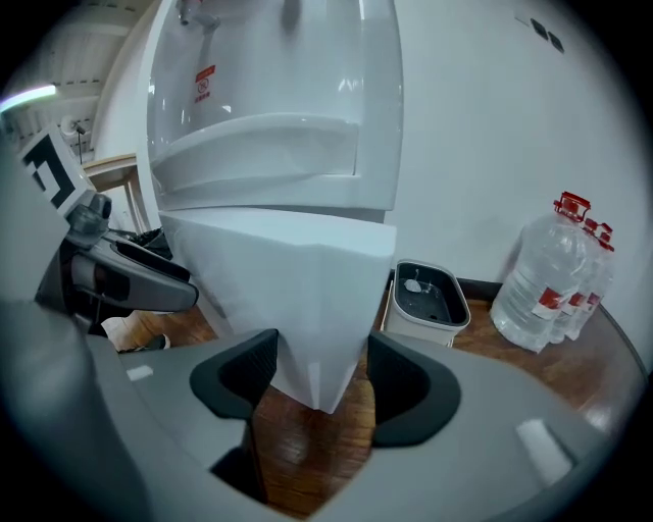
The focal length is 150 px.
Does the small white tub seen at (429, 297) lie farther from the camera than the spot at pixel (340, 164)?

Yes.

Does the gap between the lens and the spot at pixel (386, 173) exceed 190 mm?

No.

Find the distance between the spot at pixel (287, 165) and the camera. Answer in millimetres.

90 mm.

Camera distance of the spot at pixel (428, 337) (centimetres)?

Its depth is about 24.8 cm.

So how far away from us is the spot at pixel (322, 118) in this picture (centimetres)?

7.1 cm from the camera.

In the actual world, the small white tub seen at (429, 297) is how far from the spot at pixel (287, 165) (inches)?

Straight line: 17.0 in.

